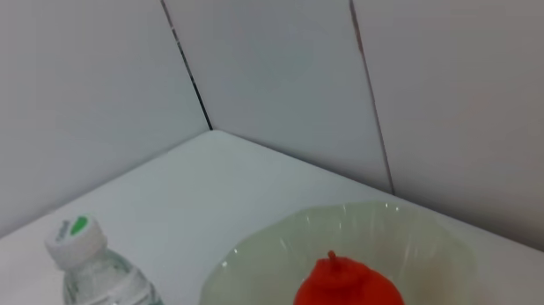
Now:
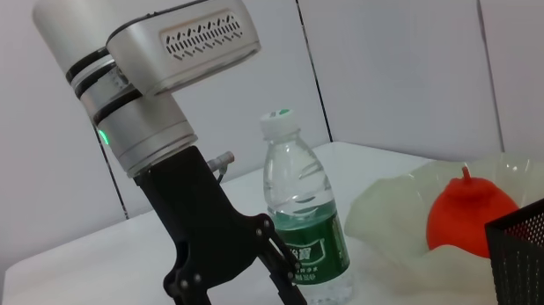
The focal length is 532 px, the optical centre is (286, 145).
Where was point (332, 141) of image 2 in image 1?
[211, 128]
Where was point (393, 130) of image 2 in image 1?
[272, 128]
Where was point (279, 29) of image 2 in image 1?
[130, 6]
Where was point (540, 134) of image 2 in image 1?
[425, 157]
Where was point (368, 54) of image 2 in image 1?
[236, 43]
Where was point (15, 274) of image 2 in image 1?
out of view
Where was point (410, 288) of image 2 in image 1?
out of view
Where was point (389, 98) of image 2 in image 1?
[265, 93]
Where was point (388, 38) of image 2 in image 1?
[256, 27]
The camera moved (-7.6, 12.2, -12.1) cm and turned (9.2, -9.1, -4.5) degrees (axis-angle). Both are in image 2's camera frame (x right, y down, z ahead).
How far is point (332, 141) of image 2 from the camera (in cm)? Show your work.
Same point in image 1: (211, 128)
Lens distortion: small
With the camera's turn undone = (211, 128) rotated by (-9.2, 9.1, 4.5) degrees = (294, 211)
Disparity in y = 211 - 141 = 70 px
Pixels from centre = 211 - 145 = 66 px
Depth = (focal length × move down - pixels from centre × move ahead) / disparity = (532 × 12.2 - 66 × (-12.1)) / 70 = (6490.4 - (-798.6)) / 70 = 7289 / 70 = 104.1 cm
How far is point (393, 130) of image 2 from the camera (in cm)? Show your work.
Same point in image 1: (272, 128)
Lens distortion: small
With the camera's turn undone = (272, 128) rotated by (-9.2, 9.1, 4.5) degrees = (355, 216)
Disparity in y = 216 - 130 = 86 px
Pixels from centre = 216 - 145 = 71 px
Depth = (focal length × move down - pixels from centre × move ahead) / disparity = (532 × 12.2 - 71 × (-12.1)) / 86 = (6490.4 - (-859.1)) / 86 = 7349.5 / 86 = 85.5 cm
